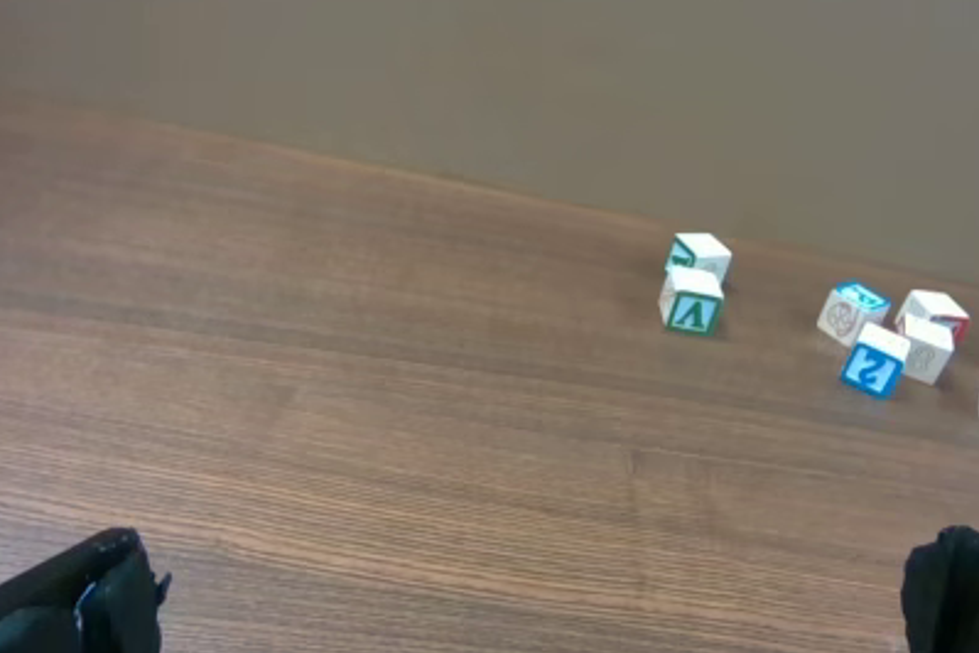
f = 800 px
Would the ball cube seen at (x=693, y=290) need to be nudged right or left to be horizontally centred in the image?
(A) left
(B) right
A
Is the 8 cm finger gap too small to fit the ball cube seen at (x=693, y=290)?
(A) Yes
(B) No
B
